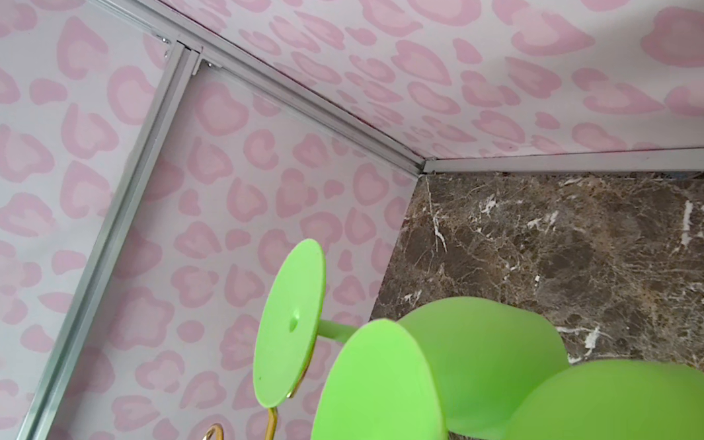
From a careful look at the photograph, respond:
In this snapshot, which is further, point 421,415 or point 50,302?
point 50,302

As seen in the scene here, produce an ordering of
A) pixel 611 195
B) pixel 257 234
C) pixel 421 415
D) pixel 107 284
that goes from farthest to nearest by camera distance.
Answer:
pixel 257 234
pixel 107 284
pixel 611 195
pixel 421 415

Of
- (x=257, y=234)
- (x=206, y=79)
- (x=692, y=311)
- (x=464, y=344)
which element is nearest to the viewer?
(x=464, y=344)

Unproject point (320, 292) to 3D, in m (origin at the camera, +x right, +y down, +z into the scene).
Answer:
(-0.011, 0.029, 0.193)

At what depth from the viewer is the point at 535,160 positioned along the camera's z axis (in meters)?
0.549

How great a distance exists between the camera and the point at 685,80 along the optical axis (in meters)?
0.306

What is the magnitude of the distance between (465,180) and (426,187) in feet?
0.333

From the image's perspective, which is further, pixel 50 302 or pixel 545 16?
pixel 50 302

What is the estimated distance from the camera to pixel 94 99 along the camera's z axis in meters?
0.669

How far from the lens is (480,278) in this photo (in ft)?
1.818

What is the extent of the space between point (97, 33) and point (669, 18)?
2.198ft

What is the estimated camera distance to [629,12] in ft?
0.916

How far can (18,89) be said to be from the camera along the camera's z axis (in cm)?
64.3

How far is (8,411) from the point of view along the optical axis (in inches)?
26.24

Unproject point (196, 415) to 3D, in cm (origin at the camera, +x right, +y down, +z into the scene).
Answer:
(-23.8, 29.5, 75.1)

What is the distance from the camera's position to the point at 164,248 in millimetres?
716

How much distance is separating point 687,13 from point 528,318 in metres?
0.209

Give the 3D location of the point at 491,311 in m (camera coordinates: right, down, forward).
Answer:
(0.083, 0.051, 0.247)

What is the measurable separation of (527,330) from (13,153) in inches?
26.16

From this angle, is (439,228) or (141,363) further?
(141,363)

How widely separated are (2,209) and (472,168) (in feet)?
2.029

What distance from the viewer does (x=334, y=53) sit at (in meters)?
0.569

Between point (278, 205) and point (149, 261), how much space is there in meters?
0.200
